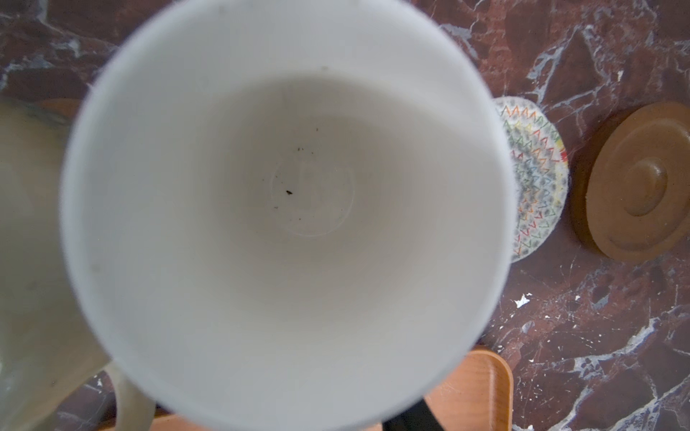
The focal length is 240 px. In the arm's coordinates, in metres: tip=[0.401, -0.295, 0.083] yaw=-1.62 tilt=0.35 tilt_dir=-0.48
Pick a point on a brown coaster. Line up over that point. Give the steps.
Brown coaster: pixel (631, 187)
Spot straight below the gripper: (325, 277)
Gap right in the picture ≈ 0.227 m
Gap up in the picture ≈ 0.055 m
Picture right, in the arm's axes = (cos(yaw), sin(yaw)) = (cos(-1.62), sin(-1.62)) = (-0.049, -0.999)
Picture up, in the arm's axes = (-sin(yaw), cos(yaw)) = (0.999, -0.049)
Move = gap right * picture right + gap up * picture up = 0.227 * (-0.049, -0.999) + 0.055 * (0.999, -0.049) = (0.044, -0.229) m
Goal = tip + move = (0.401, -0.295) + (0.044, -0.229) = (0.445, -0.524) m
Length of the move = sqrt(0.044^2 + (-0.229)^2) = 0.233 m
Lined up before the move (within 0.02 m)? 0.233 >= 0.02, so no
